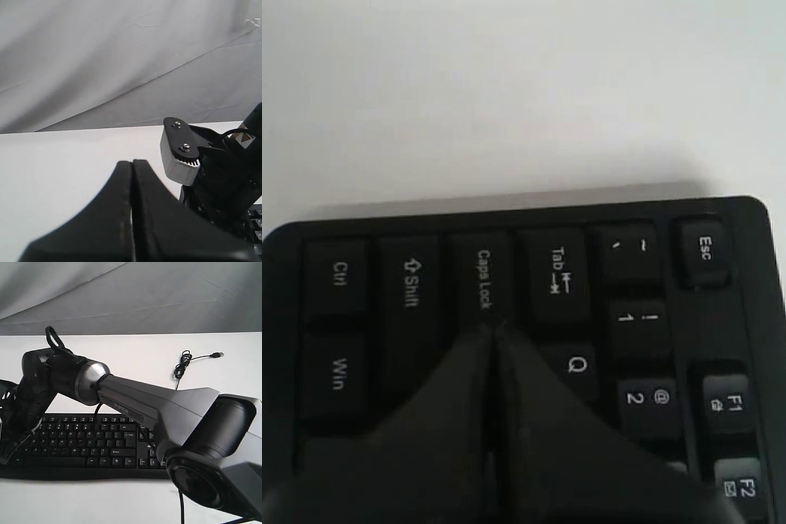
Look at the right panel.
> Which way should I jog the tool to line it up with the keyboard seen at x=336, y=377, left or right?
I'd say left.
